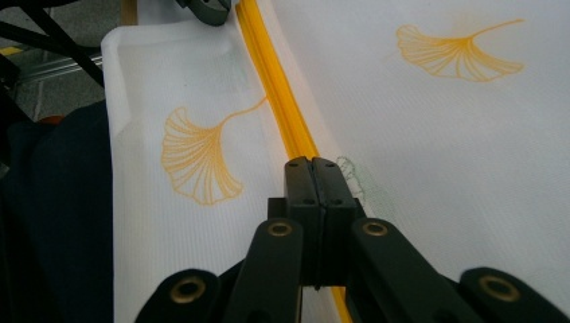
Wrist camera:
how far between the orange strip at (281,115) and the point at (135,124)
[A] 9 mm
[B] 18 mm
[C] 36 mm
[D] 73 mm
[D] 73 mm
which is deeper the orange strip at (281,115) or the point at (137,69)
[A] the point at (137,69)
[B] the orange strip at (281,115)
[A] the point at (137,69)
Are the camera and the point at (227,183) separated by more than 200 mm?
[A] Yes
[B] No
[B] No
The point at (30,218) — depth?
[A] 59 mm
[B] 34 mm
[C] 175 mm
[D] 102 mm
[C] 175 mm
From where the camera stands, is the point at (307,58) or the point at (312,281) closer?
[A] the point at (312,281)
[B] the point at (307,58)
[A] the point at (312,281)
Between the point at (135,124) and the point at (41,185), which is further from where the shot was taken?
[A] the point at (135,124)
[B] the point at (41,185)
[B] the point at (41,185)
